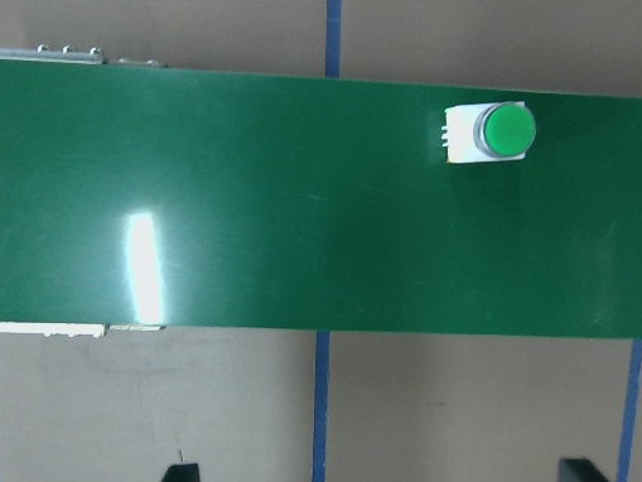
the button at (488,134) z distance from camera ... 32 centimetres
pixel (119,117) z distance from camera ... 34 centimetres
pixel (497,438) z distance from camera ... 45 centimetres
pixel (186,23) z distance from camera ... 40 centimetres
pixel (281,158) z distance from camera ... 35 centimetres
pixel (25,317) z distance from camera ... 36 centimetres
